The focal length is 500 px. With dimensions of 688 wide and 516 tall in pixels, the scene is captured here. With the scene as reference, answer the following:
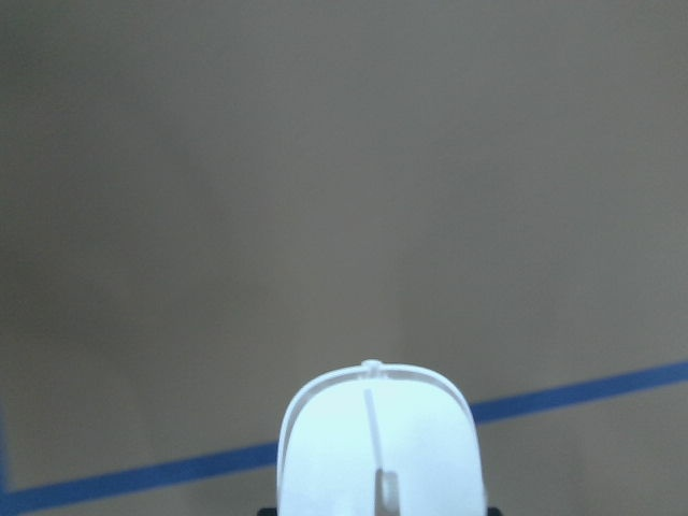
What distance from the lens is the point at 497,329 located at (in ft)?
0.894

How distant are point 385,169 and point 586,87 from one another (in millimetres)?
122

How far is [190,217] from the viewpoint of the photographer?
24.9 cm

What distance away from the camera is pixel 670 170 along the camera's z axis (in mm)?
282

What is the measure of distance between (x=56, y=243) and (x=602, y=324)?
0.292 meters

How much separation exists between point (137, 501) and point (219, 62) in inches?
8.78

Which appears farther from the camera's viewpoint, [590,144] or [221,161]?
[590,144]

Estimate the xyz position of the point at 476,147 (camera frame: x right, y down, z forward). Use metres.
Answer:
(0.071, -0.060, 0.265)

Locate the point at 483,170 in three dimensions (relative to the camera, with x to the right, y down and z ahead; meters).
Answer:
(0.075, -0.048, 0.268)

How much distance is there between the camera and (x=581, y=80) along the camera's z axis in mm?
272

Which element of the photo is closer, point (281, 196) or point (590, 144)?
point (281, 196)

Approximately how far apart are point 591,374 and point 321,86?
0.216 meters

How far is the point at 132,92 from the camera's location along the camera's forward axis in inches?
9.56

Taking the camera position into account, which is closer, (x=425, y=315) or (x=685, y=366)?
(x=425, y=315)

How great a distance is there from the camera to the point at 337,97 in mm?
253

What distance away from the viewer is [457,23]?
0.259 meters

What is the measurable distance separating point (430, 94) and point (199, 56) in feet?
0.386

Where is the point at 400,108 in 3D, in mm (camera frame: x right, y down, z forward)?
(29, -78, 257)

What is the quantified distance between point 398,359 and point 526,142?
0.444 feet

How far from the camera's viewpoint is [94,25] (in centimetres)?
23.9

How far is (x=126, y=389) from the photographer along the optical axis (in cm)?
24.8
